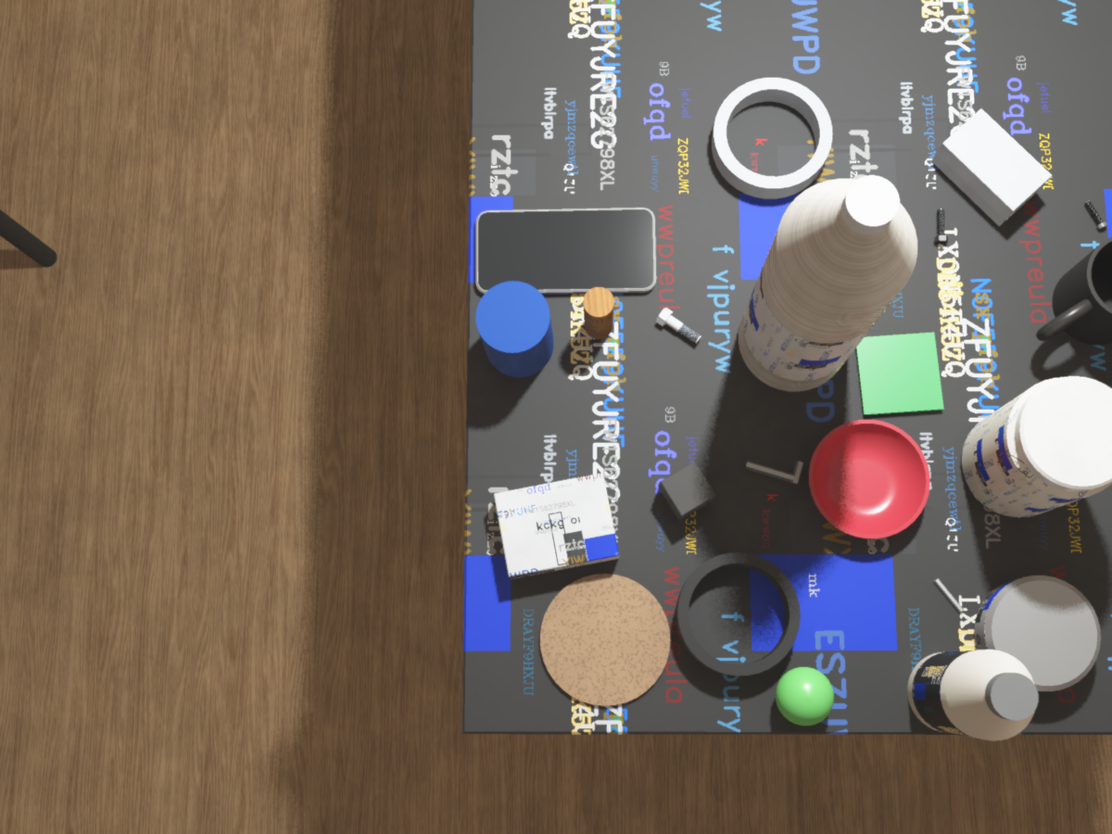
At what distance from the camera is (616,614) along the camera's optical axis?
1.002 meters

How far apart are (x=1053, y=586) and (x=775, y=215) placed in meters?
0.361

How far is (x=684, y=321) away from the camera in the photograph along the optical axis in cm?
105.0

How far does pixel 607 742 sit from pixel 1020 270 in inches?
35.53

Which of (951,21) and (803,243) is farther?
(951,21)

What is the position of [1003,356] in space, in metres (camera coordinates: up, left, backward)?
(0.048, -0.356, -1.035)

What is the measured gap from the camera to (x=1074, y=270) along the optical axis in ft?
3.291

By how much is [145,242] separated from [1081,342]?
1.310m

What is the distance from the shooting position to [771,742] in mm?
1692

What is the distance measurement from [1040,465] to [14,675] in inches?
55.05

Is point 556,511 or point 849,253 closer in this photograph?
point 849,253

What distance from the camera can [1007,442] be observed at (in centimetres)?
90.0

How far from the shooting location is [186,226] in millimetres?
1856

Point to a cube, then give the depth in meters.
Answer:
(687,490), 0.992 meters

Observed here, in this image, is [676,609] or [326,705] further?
[326,705]

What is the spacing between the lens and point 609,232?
1058mm

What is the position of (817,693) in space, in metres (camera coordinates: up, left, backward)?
(-0.202, -0.191, -0.949)

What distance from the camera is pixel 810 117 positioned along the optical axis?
1.068 metres
